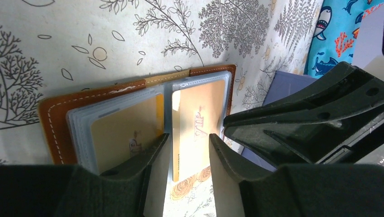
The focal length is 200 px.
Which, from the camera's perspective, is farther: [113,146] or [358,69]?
[358,69]

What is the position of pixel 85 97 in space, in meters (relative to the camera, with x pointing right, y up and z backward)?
(-0.056, 0.007, -0.101)

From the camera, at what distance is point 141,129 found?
122 mm

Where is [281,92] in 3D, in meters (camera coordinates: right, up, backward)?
(0.128, 0.026, -0.281)

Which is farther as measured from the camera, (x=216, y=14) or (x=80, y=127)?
(x=216, y=14)

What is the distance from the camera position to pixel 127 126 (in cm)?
11.3

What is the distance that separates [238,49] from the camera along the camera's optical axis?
0.197m

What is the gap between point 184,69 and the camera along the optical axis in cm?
15.2

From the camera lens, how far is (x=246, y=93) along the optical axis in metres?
0.246

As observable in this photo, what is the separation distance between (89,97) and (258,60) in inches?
7.79

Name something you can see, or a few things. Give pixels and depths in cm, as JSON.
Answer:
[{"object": "card holder", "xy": [54, 122], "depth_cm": 9.3}, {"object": "gold card", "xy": [195, 119], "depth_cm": 15.8}]

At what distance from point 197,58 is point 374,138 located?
152 mm

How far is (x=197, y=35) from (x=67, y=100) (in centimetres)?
9.9

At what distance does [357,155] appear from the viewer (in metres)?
0.156

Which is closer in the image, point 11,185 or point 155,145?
point 11,185

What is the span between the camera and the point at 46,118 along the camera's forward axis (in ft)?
0.299

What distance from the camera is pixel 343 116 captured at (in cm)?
14.0

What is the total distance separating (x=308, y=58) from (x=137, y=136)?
15.52 inches
